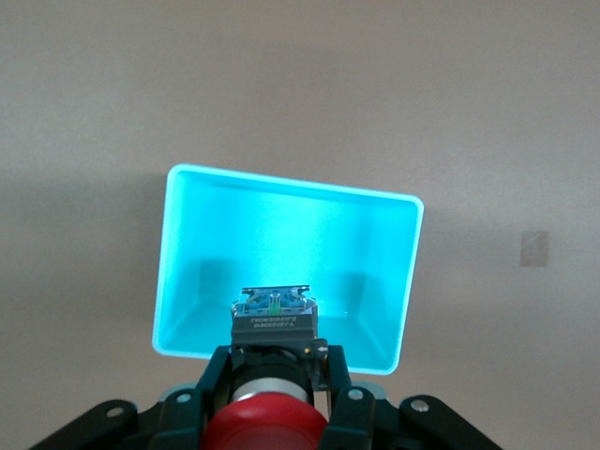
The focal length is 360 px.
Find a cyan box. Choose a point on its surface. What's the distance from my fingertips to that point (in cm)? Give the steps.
Where the fingertips would meet: at (280, 366), depth: about 16.4 cm
Cyan box: at (240, 230), depth: about 27.0 cm
Ahead = object depth - fingertip depth = 27.0 - 16.4 = 10.6 cm
Right of the fingertips: about -3.6 cm
Down from the fingertips: about -6.1 cm
Straight-line distance = sqrt(ahead^2 + right^2 + down^2) = sqrt(10.6^2 + (-3.6)^2 + (-6.1)^2) = 12.7 cm
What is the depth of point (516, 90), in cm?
27.3
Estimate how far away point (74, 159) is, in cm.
25.4
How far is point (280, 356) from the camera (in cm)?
13.1
